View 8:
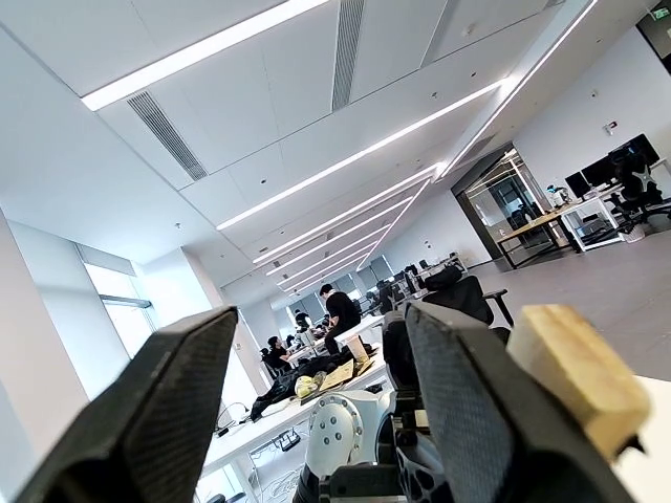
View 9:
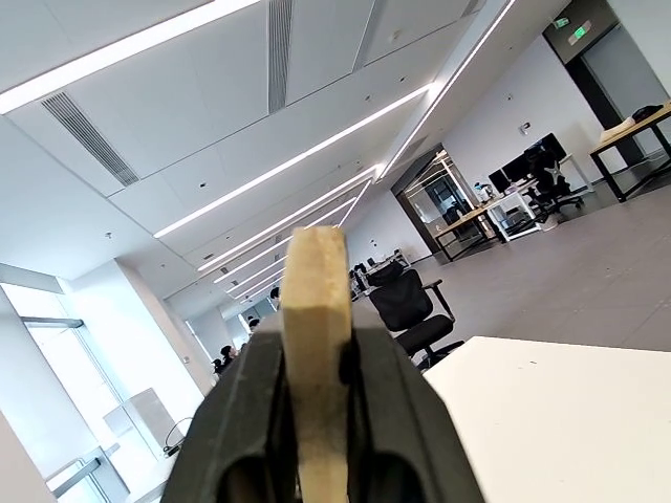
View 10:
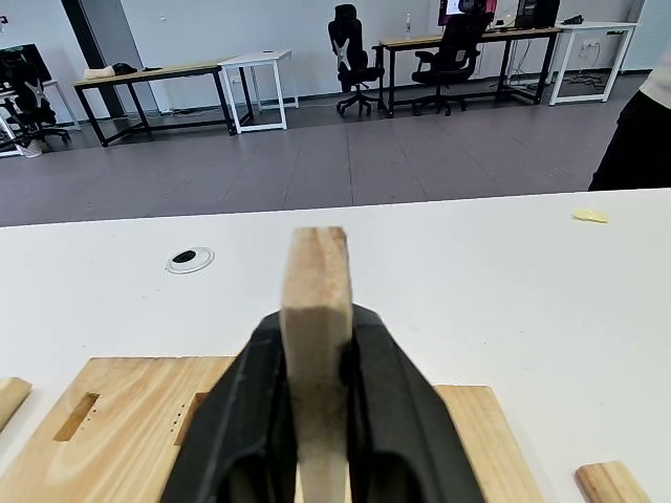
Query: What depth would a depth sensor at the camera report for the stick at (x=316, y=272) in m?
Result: 0.07 metres.
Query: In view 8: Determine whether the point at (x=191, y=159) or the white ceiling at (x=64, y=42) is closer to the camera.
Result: The white ceiling at (x=64, y=42).
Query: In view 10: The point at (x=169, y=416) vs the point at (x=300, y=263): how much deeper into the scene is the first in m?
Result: 0.13 metres.
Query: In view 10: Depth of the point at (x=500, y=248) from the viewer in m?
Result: 0.33 metres.
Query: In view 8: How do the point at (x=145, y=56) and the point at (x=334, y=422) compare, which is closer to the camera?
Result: The point at (x=334, y=422).
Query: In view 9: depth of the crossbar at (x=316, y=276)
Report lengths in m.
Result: 0.07 metres.
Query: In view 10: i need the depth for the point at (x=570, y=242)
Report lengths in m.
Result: 0.33 metres.
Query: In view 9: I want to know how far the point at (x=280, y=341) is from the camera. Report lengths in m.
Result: 0.08 metres.
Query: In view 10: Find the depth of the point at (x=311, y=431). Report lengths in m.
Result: 0.07 metres.
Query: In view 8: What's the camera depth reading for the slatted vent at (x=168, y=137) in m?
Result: 2.06 metres.
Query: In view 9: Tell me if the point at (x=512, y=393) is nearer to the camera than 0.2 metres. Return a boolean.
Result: False
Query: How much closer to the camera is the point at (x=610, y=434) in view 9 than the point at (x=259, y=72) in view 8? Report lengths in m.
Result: 1.57 metres.
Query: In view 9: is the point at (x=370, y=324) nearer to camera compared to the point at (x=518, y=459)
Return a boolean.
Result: True
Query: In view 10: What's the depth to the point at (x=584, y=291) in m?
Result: 0.28 metres.
